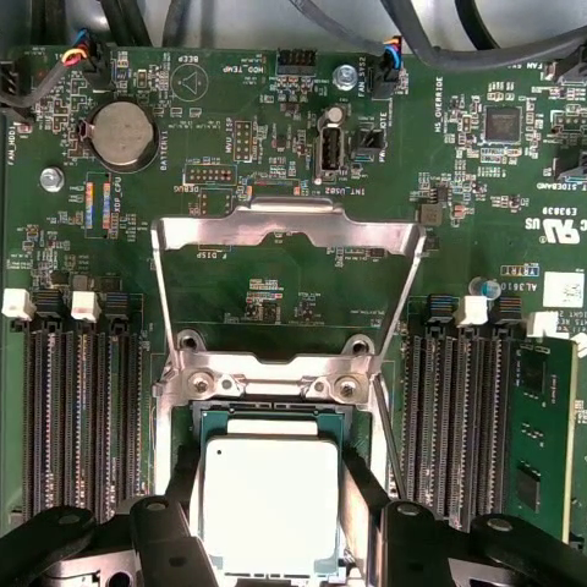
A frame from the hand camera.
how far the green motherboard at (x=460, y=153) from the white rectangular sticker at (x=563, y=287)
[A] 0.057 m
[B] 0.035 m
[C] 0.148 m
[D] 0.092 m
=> A
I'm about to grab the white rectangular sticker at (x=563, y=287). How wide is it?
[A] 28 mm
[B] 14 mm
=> B
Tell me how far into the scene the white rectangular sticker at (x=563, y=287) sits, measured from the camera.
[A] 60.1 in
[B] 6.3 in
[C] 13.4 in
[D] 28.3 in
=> B
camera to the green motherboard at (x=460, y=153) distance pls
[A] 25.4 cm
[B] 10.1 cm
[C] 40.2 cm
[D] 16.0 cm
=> D
